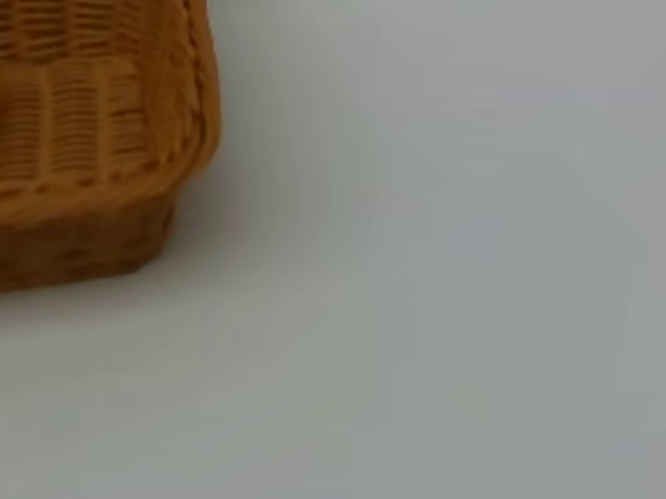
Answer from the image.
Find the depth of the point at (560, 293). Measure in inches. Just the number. 20.4
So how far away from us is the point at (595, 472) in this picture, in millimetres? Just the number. 458
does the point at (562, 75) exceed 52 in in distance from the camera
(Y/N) N
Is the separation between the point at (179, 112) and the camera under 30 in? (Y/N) Y
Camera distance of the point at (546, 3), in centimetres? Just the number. 65.5
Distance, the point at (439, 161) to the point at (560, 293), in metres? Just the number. 0.089
